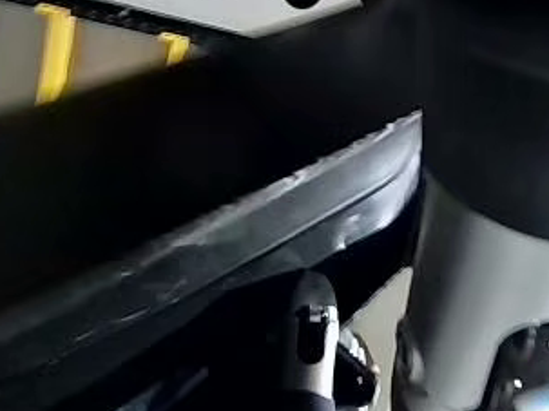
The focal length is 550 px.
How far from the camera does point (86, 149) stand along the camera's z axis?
5.08 inches

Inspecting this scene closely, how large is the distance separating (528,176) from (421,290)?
0.031 m

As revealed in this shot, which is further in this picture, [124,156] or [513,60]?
[124,156]

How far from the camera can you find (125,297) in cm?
12.3

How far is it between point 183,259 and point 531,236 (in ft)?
0.260

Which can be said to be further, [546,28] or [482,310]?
[482,310]

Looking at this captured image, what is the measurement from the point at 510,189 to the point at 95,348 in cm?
9.4

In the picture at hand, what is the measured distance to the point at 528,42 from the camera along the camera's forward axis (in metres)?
0.050

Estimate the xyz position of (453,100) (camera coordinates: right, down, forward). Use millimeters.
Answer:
(22, -13, 62)

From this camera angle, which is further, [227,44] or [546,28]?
[227,44]

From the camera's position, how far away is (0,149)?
0.127 meters

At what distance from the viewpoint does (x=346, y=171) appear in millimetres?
138

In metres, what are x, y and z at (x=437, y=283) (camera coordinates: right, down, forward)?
(0.025, 0.012, 0.082)

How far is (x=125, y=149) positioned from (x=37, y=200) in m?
0.020

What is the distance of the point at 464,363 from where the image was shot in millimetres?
86

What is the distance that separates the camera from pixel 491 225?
6.9 centimetres

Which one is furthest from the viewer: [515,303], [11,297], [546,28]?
[11,297]

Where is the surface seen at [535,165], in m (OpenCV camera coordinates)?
(0.031, -0.004, 0.059)

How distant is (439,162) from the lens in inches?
2.79

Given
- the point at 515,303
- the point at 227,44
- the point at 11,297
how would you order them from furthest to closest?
the point at 227,44 > the point at 11,297 > the point at 515,303

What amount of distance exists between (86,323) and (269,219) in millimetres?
42

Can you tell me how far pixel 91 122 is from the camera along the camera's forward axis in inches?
5.18
